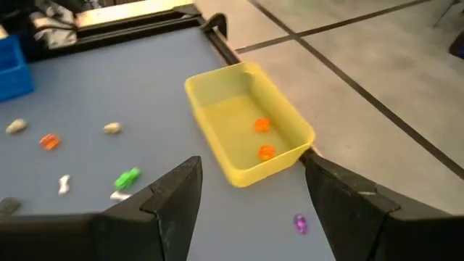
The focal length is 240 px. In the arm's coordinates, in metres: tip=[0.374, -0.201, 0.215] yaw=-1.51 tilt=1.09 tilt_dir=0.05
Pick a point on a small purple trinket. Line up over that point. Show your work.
Small purple trinket: at (300, 222)
Where the gripper would land: below the image
Gap right in the image ≈ 0.084 m
Gap up in the image ≈ 0.054 m
Image right, in the arm's axes = (cos(yaw), sin(yaw)) = (cos(-1.51), sin(-1.51)) = (0.061, -0.998)
Image up, in the arm's axes = (-sin(yaw), cos(yaw)) = (0.998, 0.061)
Move = gap right * image right + gap up * image up = 0.084 * (0.061, -0.998) + 0.054 * (0.998, 0.061) = (0.059, -0.081) m
Target = tip + move = (0.374, -0.201) + (0.059, -0.081) = (0.433, -0.282) m
Length of the move = sqrt(0.059^2 + (-0.081)^2) = 0.100 m
Lined up before the move (within 0.02 m)? 0.100 >= 0.02, so no
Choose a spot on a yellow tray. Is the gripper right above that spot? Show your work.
Yellow tray: at (234, 96)
Where the gripper would land: below the image
Gap right in the image ≈ 0.001 m
Gap up in the image ≈ 0.280 m
Image right, in the arm's axes = (cos(yaw), sin(yaw)) = (cos(-1.51), sin(-1.51)) = (0.061, -0.998)
Image up, in the arm's axes = (-sin(yaw), cos(yaw)) = (0.998, 0.061)
Move = gap right * image right + gap up * image up = 0.001 * (0.061, -0.998) + 0.280 * (0.998, 0.061) = (0.280, 0.016) m
Target = tip + move = (0.374, -0.201) + (0.280, 0.016) = (0.654, -0.185) m
Length of the move = sqrt(0.280^2 + 0.016^2) = 0.280 m
Lined up (within 0.02 m)? 0.280 >= 0.02, so no
